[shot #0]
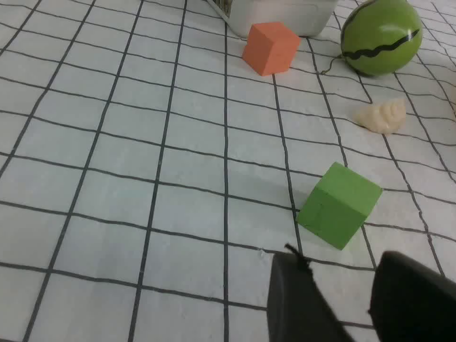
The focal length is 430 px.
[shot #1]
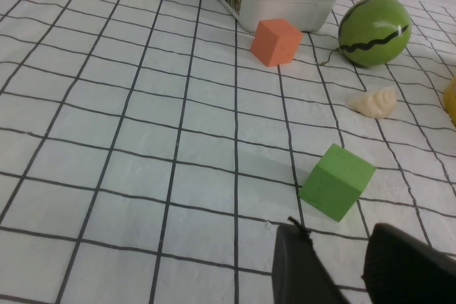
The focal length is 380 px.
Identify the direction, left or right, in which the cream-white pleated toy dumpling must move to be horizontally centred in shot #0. Left
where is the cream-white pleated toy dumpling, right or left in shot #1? Right
